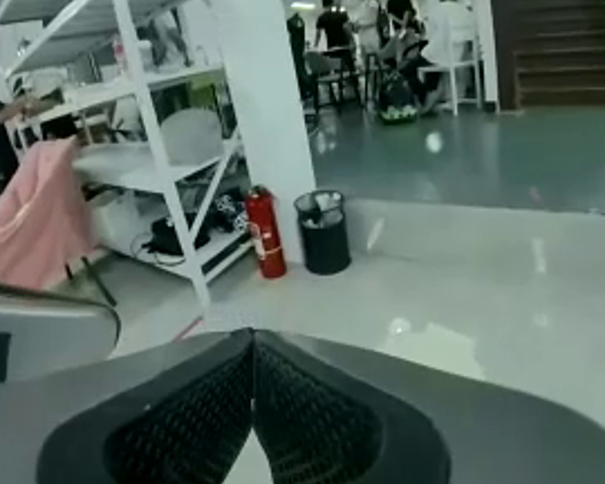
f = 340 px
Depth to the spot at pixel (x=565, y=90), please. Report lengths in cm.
~230.7 cm

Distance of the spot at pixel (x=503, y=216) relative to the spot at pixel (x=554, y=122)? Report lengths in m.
~1.443 m

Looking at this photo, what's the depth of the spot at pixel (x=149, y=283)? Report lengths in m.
~1.694 m

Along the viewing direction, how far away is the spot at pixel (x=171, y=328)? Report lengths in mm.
~1379 mm

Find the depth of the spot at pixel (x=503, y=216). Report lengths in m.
~1.256 m

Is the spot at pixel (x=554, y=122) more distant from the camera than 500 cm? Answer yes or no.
no

